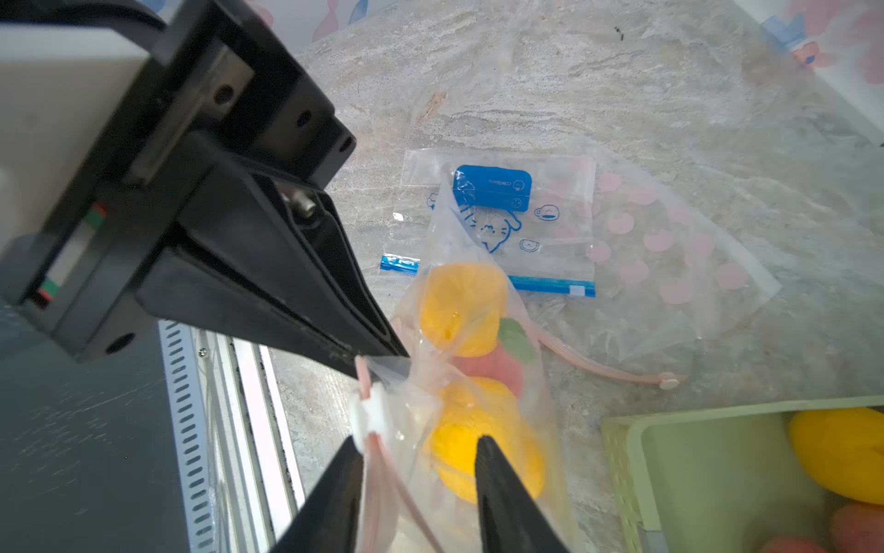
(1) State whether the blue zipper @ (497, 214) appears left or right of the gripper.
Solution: Hmm, right.
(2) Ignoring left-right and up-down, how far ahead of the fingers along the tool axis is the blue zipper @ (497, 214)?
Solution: I'd say 12.0 in.
